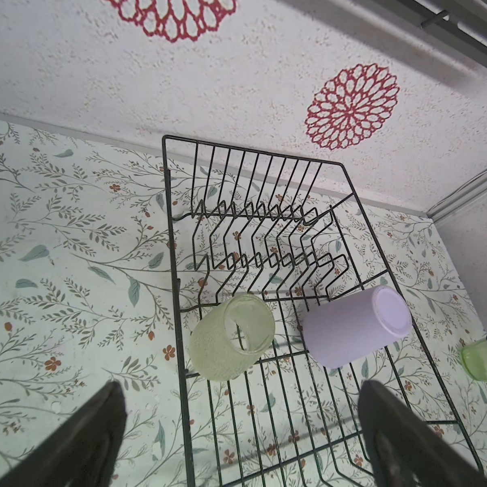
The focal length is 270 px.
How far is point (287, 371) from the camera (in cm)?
40.5
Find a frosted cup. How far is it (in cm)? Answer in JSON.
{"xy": [356, 323], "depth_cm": 33.4}
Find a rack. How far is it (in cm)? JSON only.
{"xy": [262, 237], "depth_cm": 50.9}
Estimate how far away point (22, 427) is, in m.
0.274
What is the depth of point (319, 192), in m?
0.643
